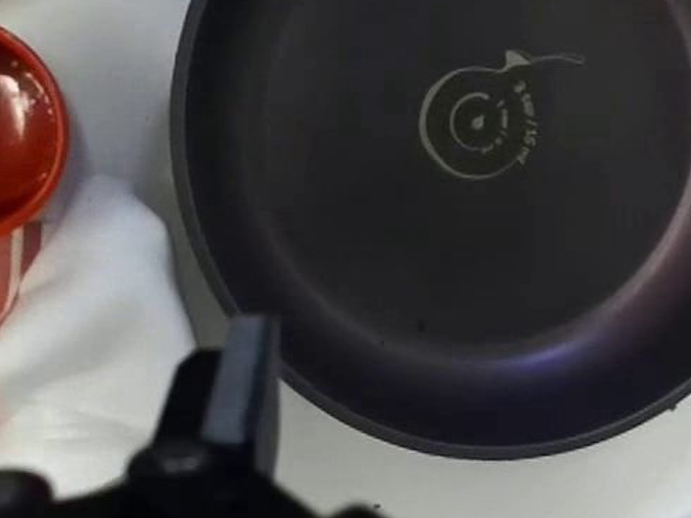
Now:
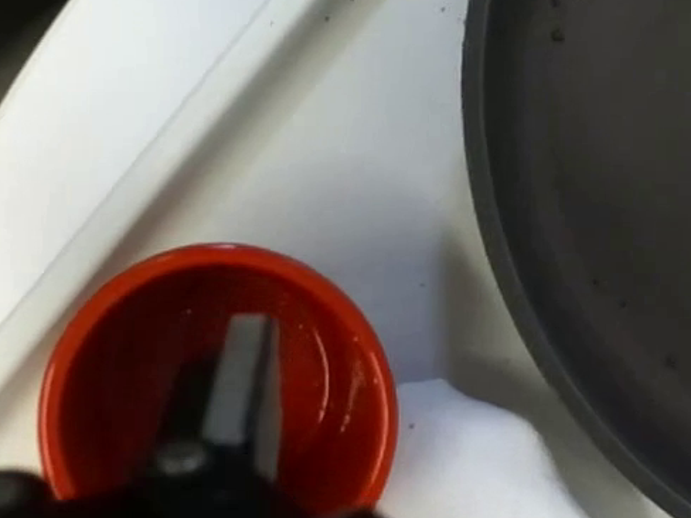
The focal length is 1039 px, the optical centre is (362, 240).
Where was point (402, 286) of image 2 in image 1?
[131, 115]
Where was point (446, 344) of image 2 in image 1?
[147, 166]
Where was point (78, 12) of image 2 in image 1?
out of view
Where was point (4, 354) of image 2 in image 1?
out of view
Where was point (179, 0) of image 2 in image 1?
out of view
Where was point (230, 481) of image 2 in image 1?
on the gripper
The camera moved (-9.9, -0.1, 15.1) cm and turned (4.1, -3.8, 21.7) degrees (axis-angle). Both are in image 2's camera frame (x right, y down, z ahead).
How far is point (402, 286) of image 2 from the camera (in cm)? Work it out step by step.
Match in image 1: (131, 115)
Lens distortion: small
Without the rotation = (131, 115) rotated by (-4.1, 3.8, -21.7) degrees = (186, 269)
Shift in x = 186 - 402 = -216 px
Pixels from centre = 186 - 362 = -176 px
Depth = (focal length * move right - pixels from centre * move ahead) / shift = (1039 * (-9.9) - (-176) * 15.1) / (-216) = (-10286.1 - (-2657.6)) / (-216) = -7628.5 / (-216) = 35.3 cm
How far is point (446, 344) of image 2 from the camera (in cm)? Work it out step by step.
Match in image 1: (147, 166)
Lens distortion: small
Without the rotation = (147, 166) rotated by (-4.1, 3.8, -21.7) degrees = (218, 310)
Shift in x = 218 - 446 = -228 px
Pixels from centre = 218 - 362 = -144 px
Depth = (focal length * move right - pixels from centre * move ahead) / shift = (1039 * (-9.9) - (-144) * 15.1) / (-228) = (-10286.1 - (-2174.4)) / (-228) = -8111.7 / (-228) = 35.6 cm
